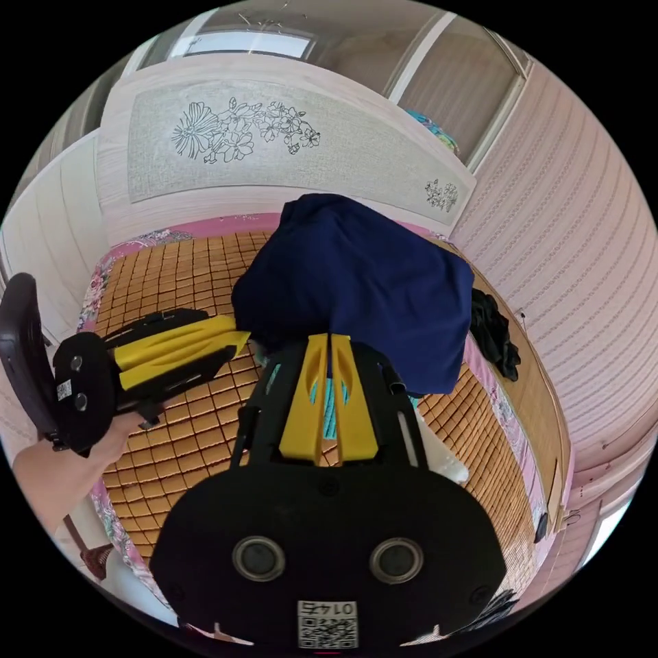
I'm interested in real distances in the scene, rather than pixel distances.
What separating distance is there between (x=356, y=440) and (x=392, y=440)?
0.013 m

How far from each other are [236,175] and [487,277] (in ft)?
5.651

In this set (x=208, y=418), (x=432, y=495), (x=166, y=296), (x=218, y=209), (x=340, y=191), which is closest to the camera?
(x=432, y=495)

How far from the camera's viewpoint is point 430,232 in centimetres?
112.7

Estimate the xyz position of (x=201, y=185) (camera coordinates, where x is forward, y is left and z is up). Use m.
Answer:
(0.381, 0.371, 0.433)

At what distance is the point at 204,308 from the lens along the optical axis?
0.328 meters

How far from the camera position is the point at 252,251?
1.487 ft

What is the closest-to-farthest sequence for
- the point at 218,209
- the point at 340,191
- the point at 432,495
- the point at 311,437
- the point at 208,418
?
the point at 432,495
the point at 311,437
the point at 208,418
the point at 218,209
the point at 340,191

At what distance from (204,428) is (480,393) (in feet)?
2.118

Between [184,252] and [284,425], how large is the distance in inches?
21.04

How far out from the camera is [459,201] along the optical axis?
101.1cm

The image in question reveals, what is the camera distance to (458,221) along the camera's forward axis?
1.208 m

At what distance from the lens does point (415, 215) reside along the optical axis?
0.936 meters

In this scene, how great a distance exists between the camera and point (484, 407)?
0.415m

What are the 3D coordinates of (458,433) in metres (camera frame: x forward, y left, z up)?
(0.340, -0.286, -0.218)

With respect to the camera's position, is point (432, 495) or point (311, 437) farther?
point (311, 437)

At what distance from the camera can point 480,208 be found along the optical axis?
1025mm

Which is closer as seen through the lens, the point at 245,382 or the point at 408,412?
the point at 408,412

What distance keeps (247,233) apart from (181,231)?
0.677ft

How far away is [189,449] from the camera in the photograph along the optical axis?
0.659ft

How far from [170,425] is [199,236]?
48.5cm

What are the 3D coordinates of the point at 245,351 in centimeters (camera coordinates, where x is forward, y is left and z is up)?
(31.1, 14.6, -2.7)

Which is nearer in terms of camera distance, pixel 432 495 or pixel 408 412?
pixel 432 495
